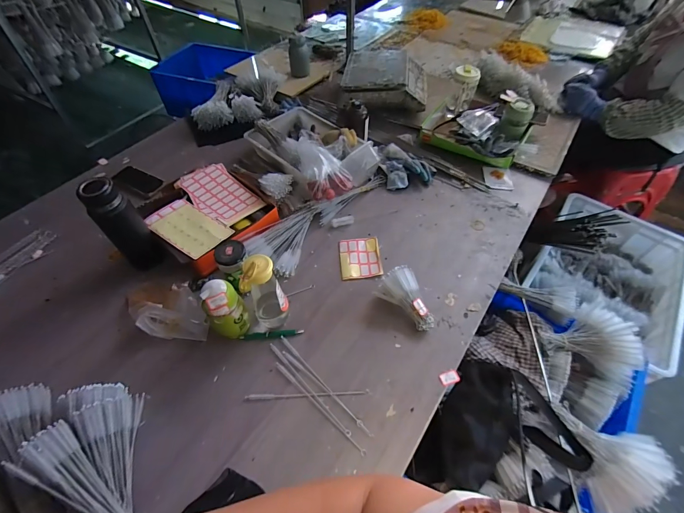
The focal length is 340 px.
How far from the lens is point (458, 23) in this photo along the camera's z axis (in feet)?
5.562

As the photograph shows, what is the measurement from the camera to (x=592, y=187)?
1.372 m

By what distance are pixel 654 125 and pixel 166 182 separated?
5.051 ft

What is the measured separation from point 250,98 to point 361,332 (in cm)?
92.5

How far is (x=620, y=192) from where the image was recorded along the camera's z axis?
1.345 m

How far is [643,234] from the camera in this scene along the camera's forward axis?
3.977ft

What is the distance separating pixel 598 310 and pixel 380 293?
0.551m

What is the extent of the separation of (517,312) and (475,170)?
0.442m

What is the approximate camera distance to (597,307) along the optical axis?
2.751ft

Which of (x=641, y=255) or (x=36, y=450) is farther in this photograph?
(x=641, y=255)

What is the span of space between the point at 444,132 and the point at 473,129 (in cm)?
9.6

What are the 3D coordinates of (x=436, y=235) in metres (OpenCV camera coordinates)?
(0.246, -0.054, 0.880)

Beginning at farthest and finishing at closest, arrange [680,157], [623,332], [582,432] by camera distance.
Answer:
[680,157] → [623,332] → [582,432]

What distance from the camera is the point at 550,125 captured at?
3.775 ft

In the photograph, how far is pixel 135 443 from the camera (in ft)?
1.903

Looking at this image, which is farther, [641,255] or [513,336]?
[641,255]

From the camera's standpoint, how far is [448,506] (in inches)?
9.23

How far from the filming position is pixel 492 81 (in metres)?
1.262

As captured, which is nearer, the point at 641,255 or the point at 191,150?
the point at 191,150

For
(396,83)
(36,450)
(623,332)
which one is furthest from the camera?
(396,83)

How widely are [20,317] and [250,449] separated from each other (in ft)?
2.003

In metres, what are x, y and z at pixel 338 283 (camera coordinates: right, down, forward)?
(-0.009, 0.065, 0.804)

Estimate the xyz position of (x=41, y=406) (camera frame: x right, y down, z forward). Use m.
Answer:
(-0.543, 0.270, 0.611)
